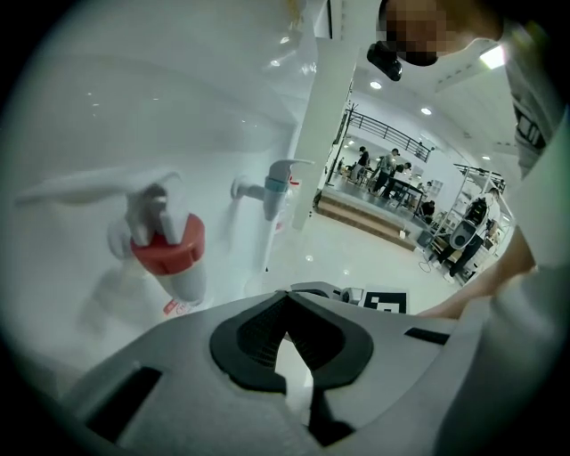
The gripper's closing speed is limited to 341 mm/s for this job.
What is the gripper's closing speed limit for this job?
341 mm/s
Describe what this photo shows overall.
A wide-angle view looks past a pale gripper with dark jaws toward a white surface on the left that has two taps, one with a red part and one with a bluish part. A person with a blurred face leans in at the upper right. Behind them is a bright indoor space with a raised area, equipment and several people.
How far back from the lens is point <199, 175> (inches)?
3.3 inches from the camera.
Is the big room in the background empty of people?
No, several people can be seen in it.
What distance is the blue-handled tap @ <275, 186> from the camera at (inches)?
I'd say 4.8 inches.
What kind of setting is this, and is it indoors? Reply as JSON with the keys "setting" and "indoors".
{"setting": "bright open room with a pale floor and a raised area", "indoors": true}
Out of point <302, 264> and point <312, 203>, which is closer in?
That would be point <302, 264>.
